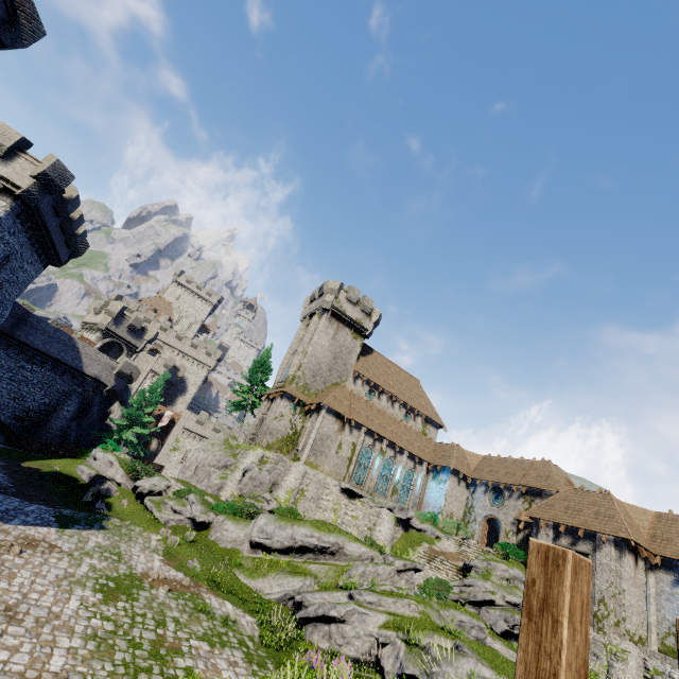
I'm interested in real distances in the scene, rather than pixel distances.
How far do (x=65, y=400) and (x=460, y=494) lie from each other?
41901 millimetres

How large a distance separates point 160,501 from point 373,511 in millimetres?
16597

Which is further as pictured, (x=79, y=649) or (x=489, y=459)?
(x=489, y=459)

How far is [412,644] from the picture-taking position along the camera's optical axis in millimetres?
11906

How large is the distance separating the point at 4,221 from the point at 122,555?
2004 cm

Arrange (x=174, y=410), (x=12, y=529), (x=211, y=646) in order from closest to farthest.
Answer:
(x=211, y=646) < (x=12, y=529) < (x=174, y=410)

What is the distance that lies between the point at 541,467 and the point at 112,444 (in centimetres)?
3940

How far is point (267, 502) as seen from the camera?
26672mm

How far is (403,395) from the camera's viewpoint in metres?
42.2

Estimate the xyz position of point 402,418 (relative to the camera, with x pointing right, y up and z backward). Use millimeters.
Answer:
(7670, -9604, -41250)

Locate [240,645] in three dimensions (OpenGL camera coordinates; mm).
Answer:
(-3178, -9804, -10875)

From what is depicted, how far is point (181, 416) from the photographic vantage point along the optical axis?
55.2m

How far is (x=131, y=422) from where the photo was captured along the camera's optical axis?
117 feet

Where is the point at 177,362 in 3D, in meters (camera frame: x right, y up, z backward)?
(-29.76, -4.20, -62.44)

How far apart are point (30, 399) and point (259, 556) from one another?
1148 inches

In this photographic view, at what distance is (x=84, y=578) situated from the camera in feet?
35.8

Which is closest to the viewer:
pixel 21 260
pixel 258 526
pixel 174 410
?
pixel 258 526

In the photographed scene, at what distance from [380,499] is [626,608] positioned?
54.9 ft

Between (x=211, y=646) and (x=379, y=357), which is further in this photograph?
(x=379, y=357)

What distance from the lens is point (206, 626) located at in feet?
36.7

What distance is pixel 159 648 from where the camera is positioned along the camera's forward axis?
352 inches

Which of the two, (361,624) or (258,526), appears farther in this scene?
(258,526)

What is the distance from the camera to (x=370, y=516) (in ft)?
94.2
